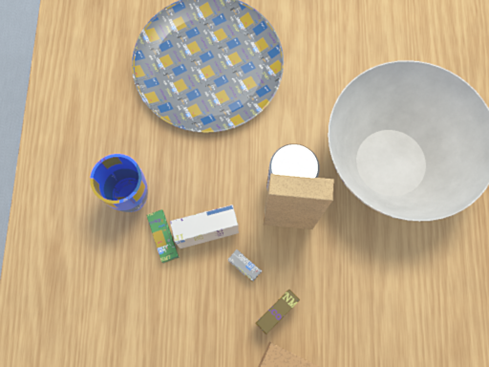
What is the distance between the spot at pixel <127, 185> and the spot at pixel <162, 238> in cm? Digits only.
11.0
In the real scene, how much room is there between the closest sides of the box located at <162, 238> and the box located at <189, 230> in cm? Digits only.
0.6
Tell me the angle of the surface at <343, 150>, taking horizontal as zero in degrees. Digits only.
58
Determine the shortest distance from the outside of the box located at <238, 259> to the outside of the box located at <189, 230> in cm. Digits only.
2.8
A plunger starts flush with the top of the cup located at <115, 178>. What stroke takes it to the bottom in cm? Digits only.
11.0
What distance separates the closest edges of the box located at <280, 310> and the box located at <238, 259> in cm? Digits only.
4.7
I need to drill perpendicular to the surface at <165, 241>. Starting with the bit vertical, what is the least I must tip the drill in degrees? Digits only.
1
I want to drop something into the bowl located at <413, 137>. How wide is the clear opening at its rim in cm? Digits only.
24.4
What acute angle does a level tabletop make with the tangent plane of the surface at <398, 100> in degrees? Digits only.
59
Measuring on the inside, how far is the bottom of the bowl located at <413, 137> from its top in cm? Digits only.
12.1
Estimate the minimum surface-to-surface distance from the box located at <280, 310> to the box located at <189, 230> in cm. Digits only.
12.0
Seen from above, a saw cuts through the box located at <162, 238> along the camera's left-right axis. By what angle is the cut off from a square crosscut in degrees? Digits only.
20
